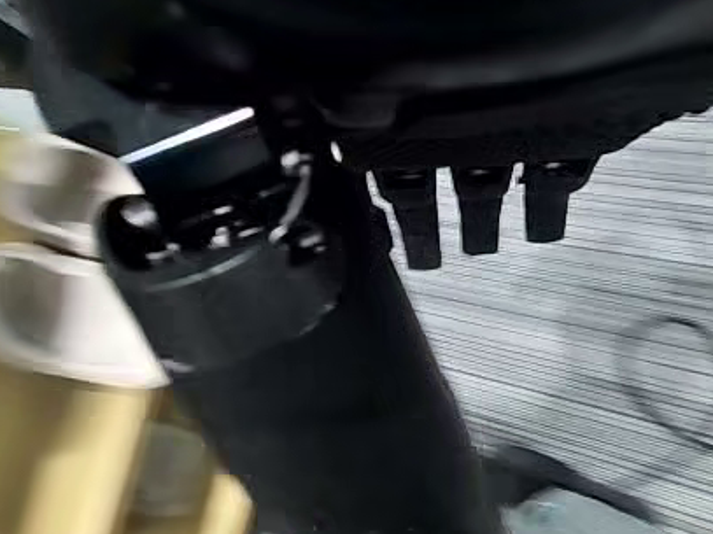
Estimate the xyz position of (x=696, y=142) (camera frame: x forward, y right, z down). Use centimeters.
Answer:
(60.3, 41.2, -15.2)

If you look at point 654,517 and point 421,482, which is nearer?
point 421,482

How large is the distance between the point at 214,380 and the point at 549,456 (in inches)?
24.33

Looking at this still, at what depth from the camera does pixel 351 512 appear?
0.236ft

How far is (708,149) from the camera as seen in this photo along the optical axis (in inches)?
23.42

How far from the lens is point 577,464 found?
1.877 ft

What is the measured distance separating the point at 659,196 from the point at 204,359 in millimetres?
678

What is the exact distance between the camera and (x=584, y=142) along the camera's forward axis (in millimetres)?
68

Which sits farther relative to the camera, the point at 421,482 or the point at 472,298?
the point at 472,298

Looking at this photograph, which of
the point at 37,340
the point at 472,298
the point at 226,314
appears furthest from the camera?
the point at 472,298

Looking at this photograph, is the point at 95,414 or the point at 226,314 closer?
the point at 226,314

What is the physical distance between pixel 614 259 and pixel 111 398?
1.830 ft

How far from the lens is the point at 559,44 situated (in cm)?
4.8

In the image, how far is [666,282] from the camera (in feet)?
1.906

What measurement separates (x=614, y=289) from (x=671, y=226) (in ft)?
0.333

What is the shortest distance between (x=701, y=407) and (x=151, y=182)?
0.638 metres

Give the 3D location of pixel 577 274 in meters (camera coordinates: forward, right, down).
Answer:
(0.630, 0.276, 0.008)

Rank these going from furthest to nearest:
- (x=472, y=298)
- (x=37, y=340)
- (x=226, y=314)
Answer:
(x=472, y=298) → (x=37, y=340) → (x=226, y=314)

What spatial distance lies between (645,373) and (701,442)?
90 mm

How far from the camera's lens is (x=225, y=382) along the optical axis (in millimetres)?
62

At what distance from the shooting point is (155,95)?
60 mm

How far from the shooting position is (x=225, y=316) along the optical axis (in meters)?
0.059

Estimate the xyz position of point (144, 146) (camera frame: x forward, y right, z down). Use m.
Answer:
(0.059, -0.022, -0.013)
